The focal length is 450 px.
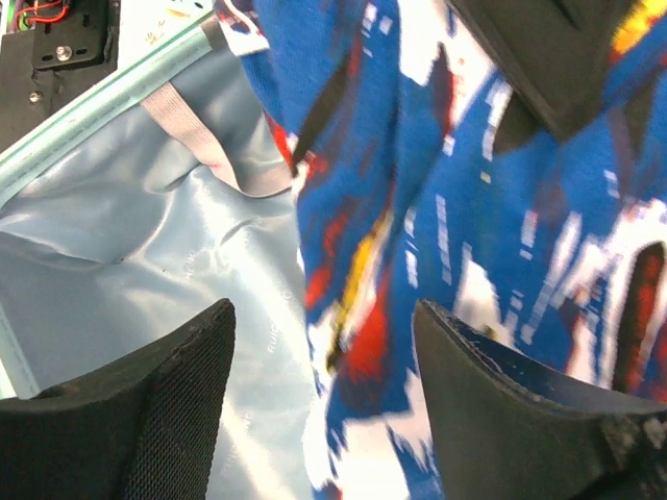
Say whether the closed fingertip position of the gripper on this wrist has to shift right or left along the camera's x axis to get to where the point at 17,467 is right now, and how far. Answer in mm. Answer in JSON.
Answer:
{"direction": "left", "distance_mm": 34}

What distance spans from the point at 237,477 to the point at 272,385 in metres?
0.065

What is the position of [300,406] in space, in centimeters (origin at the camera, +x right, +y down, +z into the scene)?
(-2.2, 10.7, 30.5)

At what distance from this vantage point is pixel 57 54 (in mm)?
420

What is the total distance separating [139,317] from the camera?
33.9 centimetres

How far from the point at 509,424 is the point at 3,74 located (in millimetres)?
532

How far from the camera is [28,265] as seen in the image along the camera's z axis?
0.963 feet

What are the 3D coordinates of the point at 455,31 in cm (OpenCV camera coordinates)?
(4.2, -7.5, 15.5)

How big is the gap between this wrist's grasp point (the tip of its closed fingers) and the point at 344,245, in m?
0.032

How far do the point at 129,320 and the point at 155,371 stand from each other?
0.914 feet

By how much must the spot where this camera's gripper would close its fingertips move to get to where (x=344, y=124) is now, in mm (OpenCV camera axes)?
(6, -65, 13)

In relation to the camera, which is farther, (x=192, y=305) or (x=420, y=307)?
(x=192, y=305)

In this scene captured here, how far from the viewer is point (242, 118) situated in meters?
0.336

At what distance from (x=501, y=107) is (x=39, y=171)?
0.875 ft

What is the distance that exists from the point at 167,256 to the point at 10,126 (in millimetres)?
212

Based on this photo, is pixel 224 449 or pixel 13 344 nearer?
pixel 13 344

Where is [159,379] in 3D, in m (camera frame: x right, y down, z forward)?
(-0.033, 0.024, 0.084)

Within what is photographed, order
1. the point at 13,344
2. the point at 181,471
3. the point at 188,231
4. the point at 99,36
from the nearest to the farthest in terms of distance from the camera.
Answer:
the point at 181,471 → the point at 13,344 → the point at 188,231 → the point at 99,36

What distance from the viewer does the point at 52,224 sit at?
300 millimetres

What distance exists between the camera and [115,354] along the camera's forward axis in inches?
12.28

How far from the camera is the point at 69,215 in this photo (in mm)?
305

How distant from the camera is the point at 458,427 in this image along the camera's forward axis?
104 mm

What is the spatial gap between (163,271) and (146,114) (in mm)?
123

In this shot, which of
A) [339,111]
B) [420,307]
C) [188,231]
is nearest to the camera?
[420,307]

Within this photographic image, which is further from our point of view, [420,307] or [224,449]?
[224,449]

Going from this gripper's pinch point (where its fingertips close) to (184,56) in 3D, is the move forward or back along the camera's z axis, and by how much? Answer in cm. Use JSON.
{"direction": "forward", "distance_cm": 12.7}

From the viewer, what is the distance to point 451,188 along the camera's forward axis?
158 millimetres
